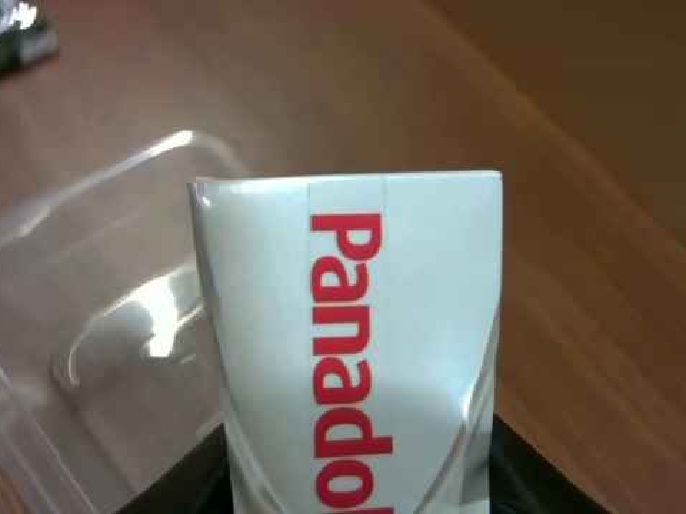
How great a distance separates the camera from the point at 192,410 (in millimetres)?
260

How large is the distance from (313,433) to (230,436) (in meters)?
0.01

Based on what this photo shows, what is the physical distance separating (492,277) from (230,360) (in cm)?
4.2

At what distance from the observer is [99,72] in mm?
345

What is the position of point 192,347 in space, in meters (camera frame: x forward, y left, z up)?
(0.274, 0.087, -0.052)

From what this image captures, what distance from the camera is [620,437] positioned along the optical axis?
306mm

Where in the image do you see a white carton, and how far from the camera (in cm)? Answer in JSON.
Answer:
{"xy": [349, 329], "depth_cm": 6.9}

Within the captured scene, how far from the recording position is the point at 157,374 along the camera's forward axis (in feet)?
0.87

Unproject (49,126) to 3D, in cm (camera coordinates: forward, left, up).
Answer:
(31.8, 19.3, 8.7)

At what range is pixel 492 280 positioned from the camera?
0.07 metres

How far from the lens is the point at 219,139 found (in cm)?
34.2

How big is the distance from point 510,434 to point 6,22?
15.91 inches

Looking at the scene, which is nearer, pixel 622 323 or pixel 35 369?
pixel 35 369

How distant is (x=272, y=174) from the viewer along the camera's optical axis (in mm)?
338

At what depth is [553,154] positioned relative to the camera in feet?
1.35

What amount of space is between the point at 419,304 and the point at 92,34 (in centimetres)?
39.2

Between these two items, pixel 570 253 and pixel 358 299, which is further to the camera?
pixel 570 253

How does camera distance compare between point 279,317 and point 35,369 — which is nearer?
point 279,317
